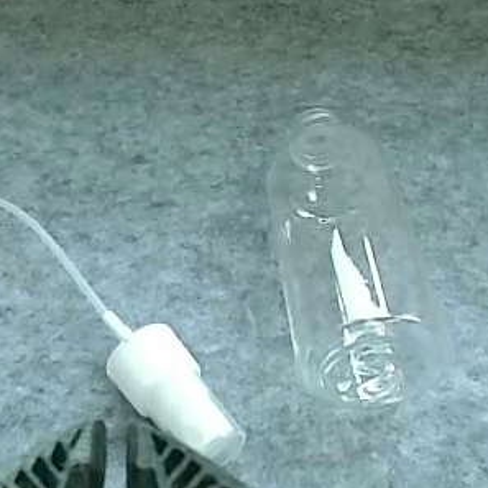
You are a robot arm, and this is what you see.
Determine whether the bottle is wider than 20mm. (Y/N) Y
